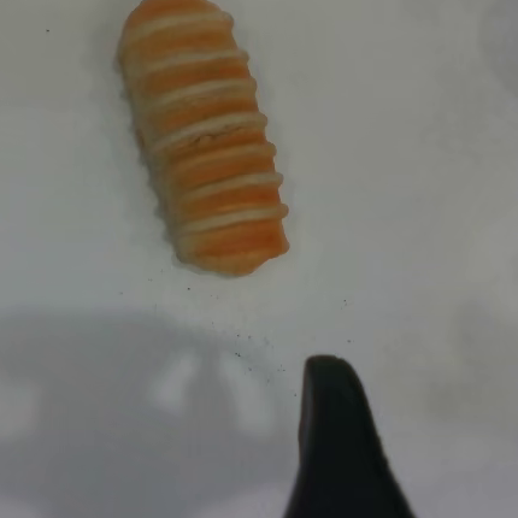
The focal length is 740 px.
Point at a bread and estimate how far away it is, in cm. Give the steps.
Position in the image: (200, 124)
Edge pixels: (143, 151), (263, 115)
Apparent span = √((263 - 143)² + (151 - 115)²) = 125 px
Real span ≈ 5.8 cm
Distance = focal length × real span / apparent span = 740 × 5.8 / 125 = 34.3 cm
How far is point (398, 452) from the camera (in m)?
0.357
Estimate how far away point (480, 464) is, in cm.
36.1
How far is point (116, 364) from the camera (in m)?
0.348
